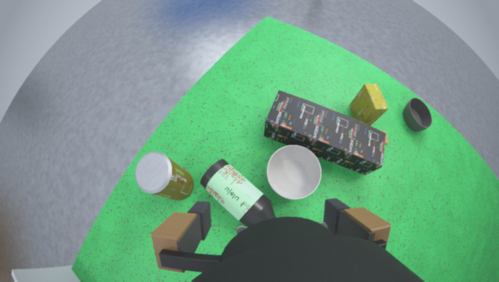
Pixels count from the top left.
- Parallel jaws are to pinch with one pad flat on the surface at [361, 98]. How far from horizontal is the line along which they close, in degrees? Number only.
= 0
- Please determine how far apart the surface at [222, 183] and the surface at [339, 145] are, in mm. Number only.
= 216
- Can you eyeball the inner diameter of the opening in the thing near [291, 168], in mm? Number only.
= 96
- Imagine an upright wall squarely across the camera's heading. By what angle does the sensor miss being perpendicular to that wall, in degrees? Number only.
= 22
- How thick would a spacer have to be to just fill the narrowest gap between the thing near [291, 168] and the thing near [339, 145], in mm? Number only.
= 11
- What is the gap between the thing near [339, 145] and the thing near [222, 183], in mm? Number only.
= 95
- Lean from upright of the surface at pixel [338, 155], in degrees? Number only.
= 0
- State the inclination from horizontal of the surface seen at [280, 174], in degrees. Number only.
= 0
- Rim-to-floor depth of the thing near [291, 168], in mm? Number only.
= 41
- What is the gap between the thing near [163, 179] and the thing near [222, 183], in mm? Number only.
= 22
